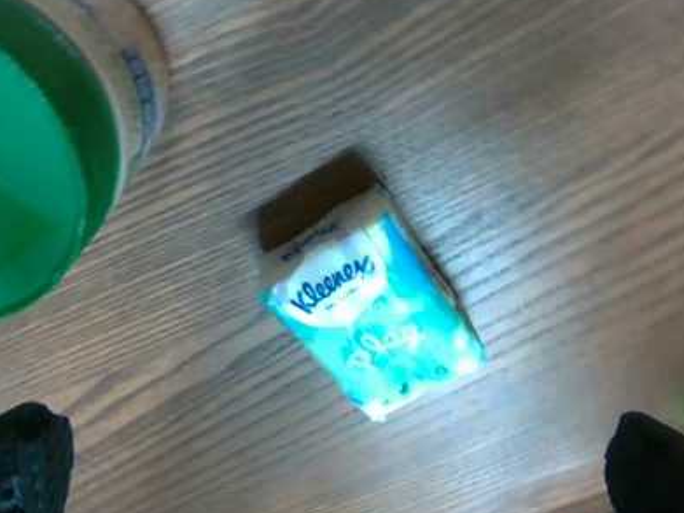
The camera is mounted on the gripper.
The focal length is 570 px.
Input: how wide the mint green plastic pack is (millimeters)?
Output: 51 mm.
